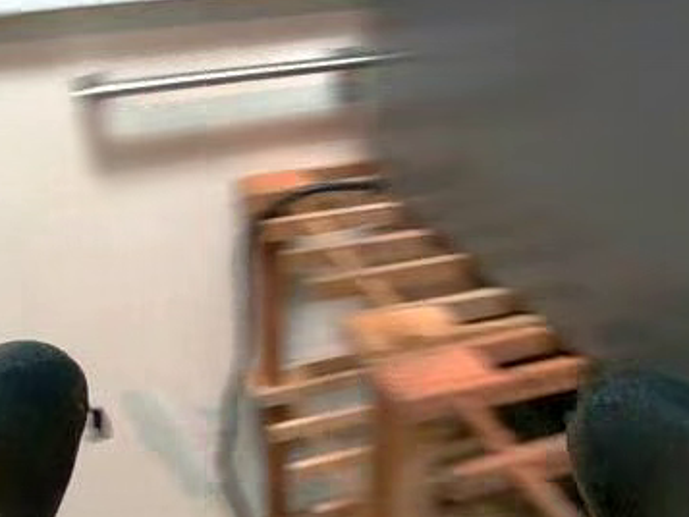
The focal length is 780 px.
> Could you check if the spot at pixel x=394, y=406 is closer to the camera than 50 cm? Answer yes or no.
Yes.
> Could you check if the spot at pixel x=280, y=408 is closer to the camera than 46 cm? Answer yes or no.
No.
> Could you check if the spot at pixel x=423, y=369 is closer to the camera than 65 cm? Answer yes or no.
Yes.
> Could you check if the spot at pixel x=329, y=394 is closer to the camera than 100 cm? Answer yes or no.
Yes.
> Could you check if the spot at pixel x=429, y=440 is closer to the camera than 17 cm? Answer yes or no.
No.
